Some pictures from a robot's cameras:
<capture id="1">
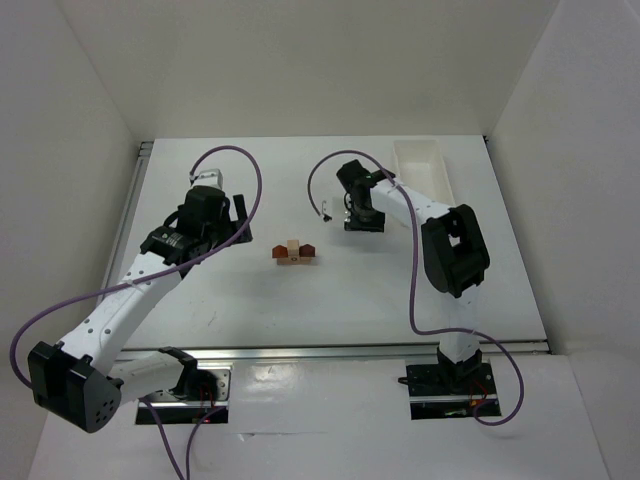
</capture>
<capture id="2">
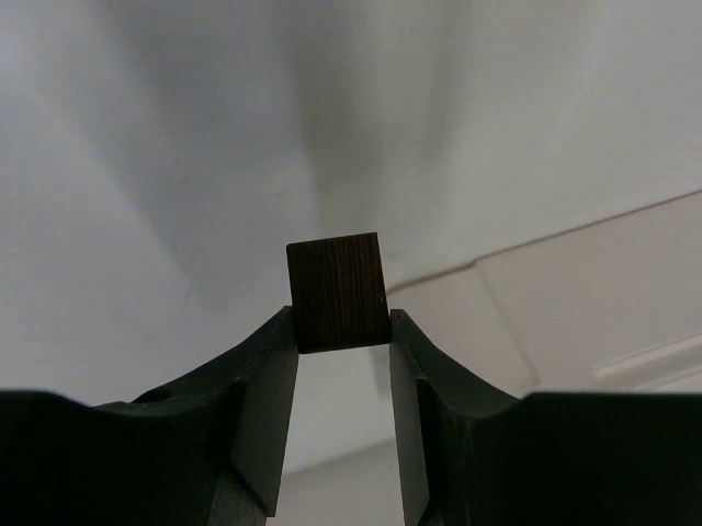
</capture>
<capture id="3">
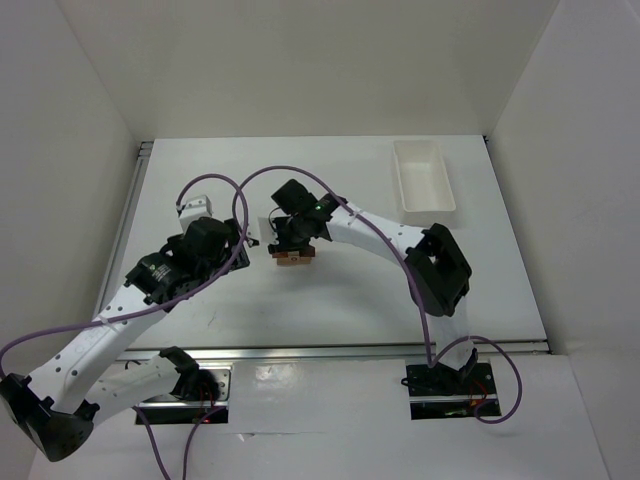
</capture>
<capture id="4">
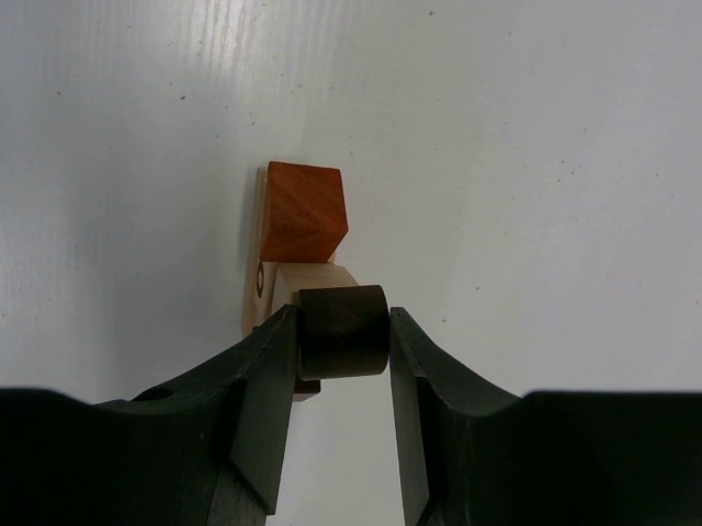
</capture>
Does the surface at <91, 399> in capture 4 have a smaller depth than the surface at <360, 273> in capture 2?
no

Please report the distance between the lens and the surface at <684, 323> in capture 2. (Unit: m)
0.207

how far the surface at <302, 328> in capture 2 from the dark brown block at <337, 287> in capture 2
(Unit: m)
0.017

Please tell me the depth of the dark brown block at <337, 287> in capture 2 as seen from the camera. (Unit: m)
0.134

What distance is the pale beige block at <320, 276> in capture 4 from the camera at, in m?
0.169

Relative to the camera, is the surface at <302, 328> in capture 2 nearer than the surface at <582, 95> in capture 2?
yes

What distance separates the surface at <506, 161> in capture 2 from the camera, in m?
0.182

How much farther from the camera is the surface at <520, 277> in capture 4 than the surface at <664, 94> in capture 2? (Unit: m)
0.115

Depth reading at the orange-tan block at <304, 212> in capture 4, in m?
0.161

